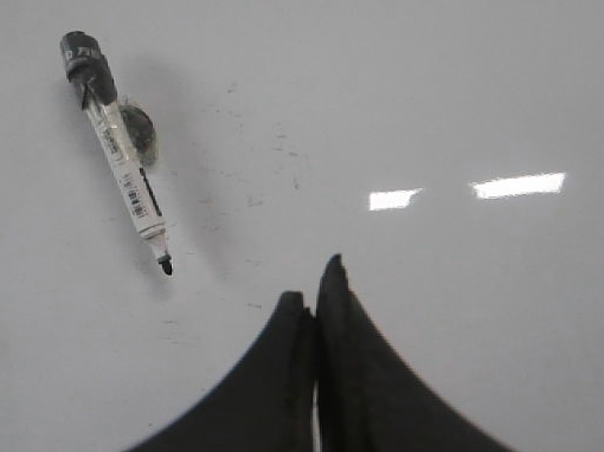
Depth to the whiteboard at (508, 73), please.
30.9 centimeters.
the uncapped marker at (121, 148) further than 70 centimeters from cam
No.
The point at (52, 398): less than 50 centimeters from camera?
Yes.
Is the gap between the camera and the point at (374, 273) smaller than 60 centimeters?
Yes.
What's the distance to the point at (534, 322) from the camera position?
29.2 centimeters.
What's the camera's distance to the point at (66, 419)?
31.1 centimeters.
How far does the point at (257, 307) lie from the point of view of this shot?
30.7 centimeters.
